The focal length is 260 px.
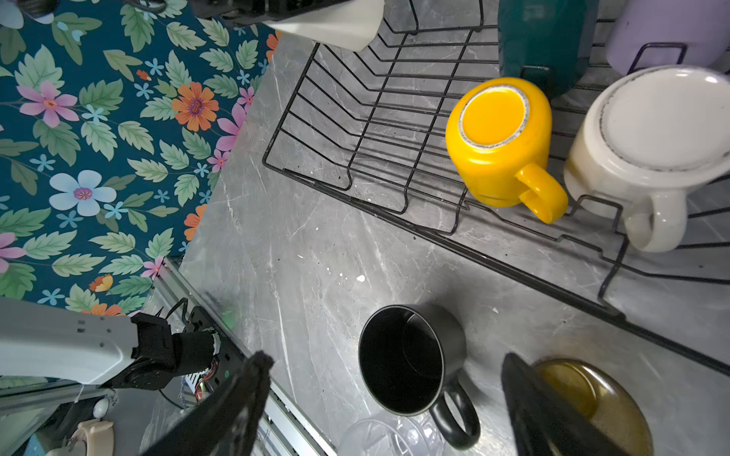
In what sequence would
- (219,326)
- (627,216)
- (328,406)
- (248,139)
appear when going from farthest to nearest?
(248,139) > (219,326) > (328,406) > (627,216)

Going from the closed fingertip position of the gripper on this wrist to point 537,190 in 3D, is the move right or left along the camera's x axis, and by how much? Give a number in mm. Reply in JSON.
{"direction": "right", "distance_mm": 116}

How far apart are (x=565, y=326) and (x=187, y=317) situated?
2.114 feet

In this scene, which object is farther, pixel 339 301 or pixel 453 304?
pixel 339 301

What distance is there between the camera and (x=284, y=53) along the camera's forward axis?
24.40 inches

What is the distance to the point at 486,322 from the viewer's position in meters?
0.279

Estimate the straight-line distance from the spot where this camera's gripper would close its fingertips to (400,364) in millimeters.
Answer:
218

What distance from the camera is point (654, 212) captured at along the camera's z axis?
0.181 metres

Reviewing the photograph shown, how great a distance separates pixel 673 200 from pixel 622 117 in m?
0.059

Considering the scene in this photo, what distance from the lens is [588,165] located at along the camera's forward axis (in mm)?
190

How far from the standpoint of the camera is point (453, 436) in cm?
20.5

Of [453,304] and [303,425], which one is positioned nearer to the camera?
[453,304]

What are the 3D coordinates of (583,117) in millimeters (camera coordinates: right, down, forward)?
(220, -105, 280)

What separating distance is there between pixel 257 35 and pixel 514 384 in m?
0.869

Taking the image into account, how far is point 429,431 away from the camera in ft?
0.909

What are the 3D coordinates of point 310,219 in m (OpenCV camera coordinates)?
(-0.123, 0.000, 0.440)

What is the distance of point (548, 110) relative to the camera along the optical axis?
18.8cm

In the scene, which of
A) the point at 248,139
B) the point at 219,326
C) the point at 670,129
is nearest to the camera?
the point at 670,129

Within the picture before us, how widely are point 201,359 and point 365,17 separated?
52.2 centimetres

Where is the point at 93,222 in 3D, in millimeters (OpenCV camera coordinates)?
(-602, 4, 532)

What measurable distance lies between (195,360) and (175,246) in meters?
0.366

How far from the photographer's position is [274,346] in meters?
0.409

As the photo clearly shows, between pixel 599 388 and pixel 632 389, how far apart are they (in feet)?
0.080

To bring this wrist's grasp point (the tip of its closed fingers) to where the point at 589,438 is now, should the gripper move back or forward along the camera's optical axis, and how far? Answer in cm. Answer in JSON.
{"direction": "back", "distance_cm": 3.4}

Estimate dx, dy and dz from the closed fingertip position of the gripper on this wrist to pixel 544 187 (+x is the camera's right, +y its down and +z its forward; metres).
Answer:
(0.119, -0.073, 0.092)

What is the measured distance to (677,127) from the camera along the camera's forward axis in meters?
0.159

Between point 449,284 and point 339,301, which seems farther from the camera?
point 339,301
